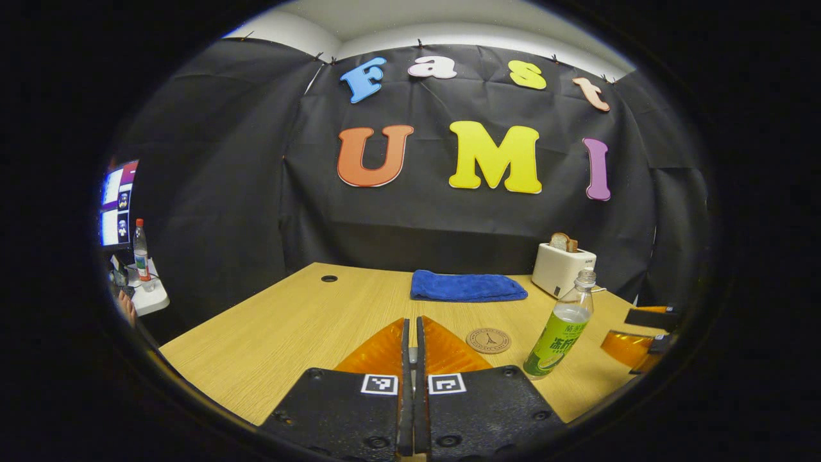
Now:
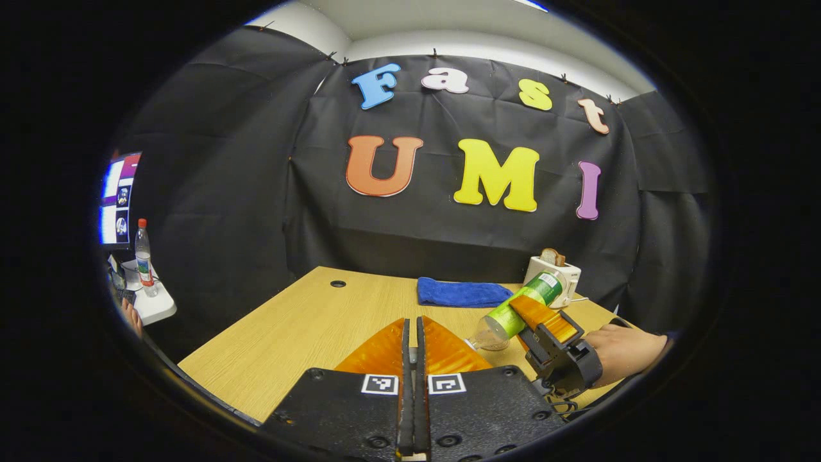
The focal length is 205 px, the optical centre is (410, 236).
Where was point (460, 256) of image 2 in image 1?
[460, 245]
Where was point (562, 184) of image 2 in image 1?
[567, 163]
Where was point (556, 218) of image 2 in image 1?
[564, 200]
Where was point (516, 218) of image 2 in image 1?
[519, 201]
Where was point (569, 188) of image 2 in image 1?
[575, 167]
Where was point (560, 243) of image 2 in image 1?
[572, 227]
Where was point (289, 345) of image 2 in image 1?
[262, 337]
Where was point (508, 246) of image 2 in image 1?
[513, 232]
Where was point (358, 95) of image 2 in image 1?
[347, 91]
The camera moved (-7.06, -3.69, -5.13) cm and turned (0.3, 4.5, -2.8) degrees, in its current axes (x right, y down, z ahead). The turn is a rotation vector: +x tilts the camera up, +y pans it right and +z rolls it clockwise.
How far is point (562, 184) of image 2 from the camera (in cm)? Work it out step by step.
In image 1: (567, 163)
Lens distortion: too large to triangulate
Depth ≈ 64.6 cm
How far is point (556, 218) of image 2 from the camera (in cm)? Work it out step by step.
In image 1: (564, 200)
Lens distortion: too large to triangulate
Depth ≈ 65.8 cm
